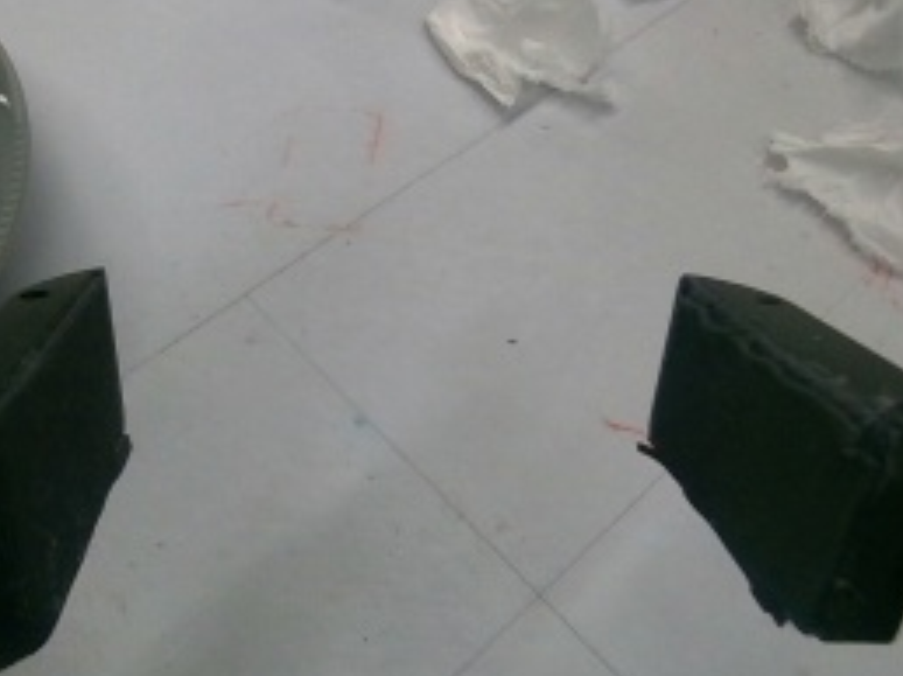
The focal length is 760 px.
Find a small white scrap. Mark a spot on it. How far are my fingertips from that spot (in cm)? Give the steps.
Where the fingertips would meet: at (376, 359), depth ≈ 10.8 cm
Small white scrap: at (516, 33), depth ≈ 21.9 cm
Ahead = object depth − fingertip depth = 21.9 − 10.8 = 11.1 cm
Right of the fingertips ≈ 4.5 cm
Down from the fingertips ≈ -10.0 cm
Distance = √(ahead² + right² + down²) = √(11.1² + 4.5² + (-10.0)²) = 15.6 cm
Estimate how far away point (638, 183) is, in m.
0.195
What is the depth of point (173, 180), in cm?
19.8
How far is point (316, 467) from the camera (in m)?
0.159
